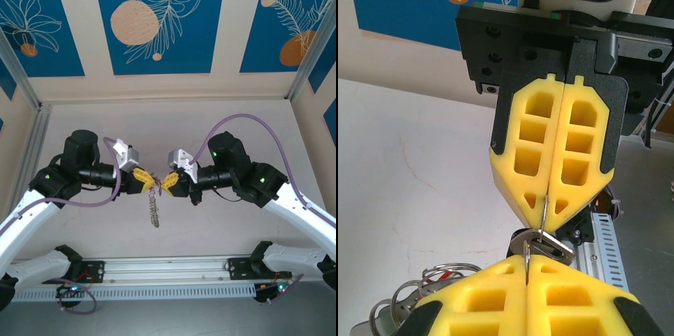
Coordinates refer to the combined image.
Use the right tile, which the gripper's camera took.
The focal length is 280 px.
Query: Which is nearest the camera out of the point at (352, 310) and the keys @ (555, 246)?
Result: the keys @ (555, 246)
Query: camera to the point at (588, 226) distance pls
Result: around 50.8 centimeters
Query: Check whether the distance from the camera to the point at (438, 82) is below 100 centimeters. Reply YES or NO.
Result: YES
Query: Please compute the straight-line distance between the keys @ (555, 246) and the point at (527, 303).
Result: around 4.4 centimeters
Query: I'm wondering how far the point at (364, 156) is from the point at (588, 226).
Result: around 45.7 centimeters
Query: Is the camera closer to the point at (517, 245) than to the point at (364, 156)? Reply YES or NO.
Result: YES
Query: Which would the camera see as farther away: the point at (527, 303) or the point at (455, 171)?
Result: the point at (455, 171)
